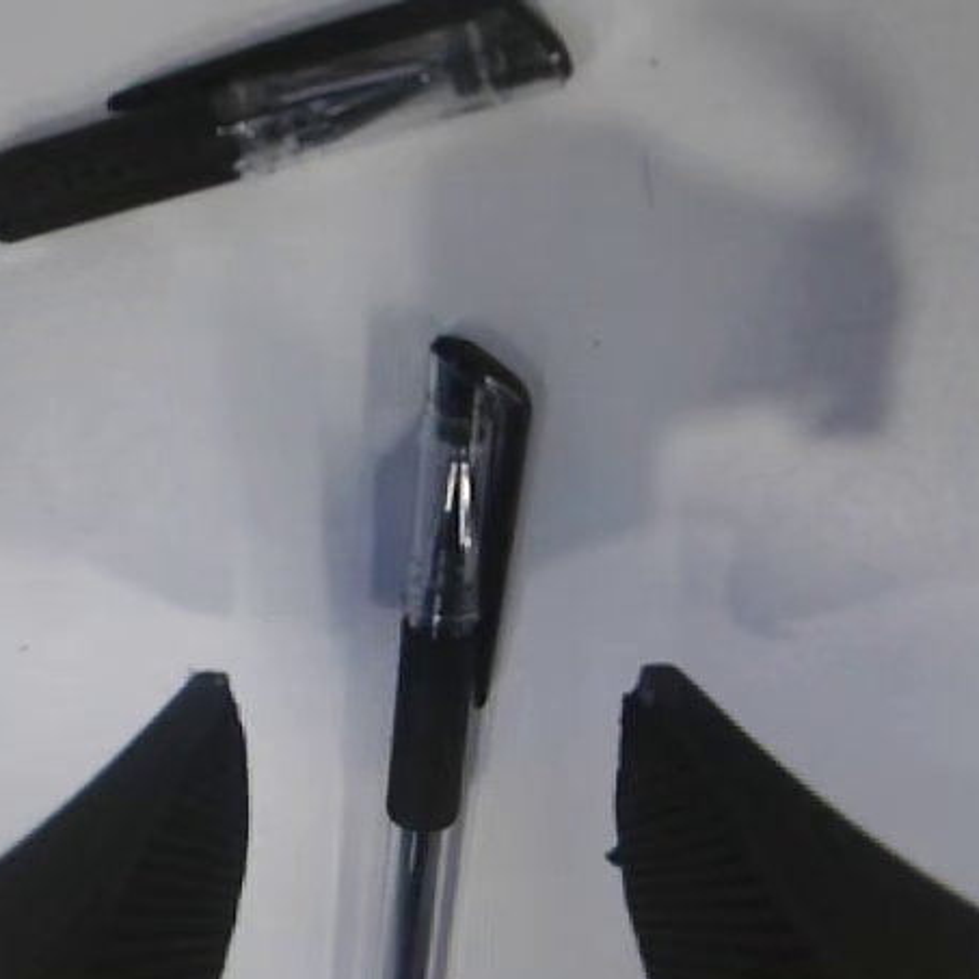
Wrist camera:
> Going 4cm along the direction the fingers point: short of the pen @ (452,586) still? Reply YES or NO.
NO
